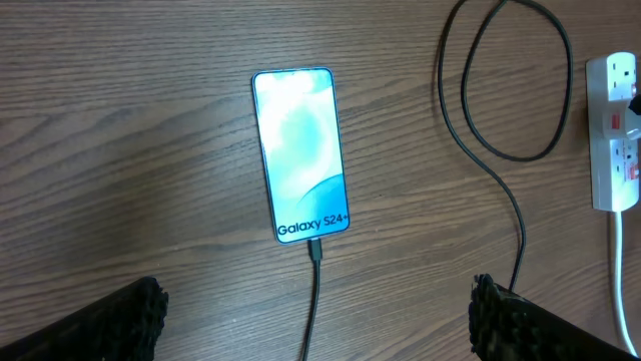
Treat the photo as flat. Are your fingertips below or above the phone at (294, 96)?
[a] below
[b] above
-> [a] below
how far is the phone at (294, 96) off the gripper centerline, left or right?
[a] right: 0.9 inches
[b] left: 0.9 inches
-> [b] left: 0.9 inches
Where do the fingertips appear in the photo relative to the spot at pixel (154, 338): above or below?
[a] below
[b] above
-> [b] above
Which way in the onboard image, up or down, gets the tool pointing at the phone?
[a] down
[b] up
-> [b] up
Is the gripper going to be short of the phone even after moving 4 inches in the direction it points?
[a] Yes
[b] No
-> [a] Yes
